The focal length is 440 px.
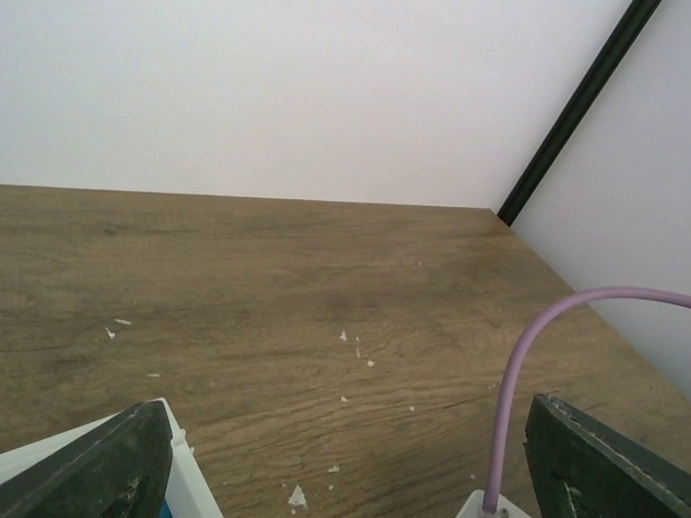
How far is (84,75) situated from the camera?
492 millimetres

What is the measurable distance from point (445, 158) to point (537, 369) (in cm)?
40.2

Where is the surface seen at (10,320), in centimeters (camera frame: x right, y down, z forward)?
(-30.2, 5.6, 39.5)

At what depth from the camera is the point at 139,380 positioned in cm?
39.0

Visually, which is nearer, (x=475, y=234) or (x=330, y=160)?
(x=330, y=160)

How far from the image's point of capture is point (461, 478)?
0.42 metres

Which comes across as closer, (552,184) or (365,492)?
(365,492)

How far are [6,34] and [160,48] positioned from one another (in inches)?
5.63

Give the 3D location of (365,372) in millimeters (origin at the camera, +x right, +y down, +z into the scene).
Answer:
(22, 124, 483)

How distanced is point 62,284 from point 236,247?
20.2 cm

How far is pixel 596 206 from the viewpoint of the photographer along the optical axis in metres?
0.81

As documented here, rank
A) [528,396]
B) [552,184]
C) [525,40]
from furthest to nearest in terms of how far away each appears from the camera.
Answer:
[552,184]
[525,40]
[528,396]

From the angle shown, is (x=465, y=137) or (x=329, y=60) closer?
(x=329, y=60)

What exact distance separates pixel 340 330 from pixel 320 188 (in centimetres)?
29.4

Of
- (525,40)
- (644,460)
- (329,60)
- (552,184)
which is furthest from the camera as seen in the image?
(552,184)

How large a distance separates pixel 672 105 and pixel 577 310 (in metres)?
0.36

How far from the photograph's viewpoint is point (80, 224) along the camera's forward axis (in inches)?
20.40

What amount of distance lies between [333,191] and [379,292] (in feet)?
0.74

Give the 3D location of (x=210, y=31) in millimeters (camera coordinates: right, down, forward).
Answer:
(-157, -265, 515)

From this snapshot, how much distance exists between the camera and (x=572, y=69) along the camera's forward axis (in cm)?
78.4

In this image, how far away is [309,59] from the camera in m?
0.58

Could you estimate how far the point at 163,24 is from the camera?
1.613ft

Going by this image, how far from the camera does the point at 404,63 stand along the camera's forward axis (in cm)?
64.6
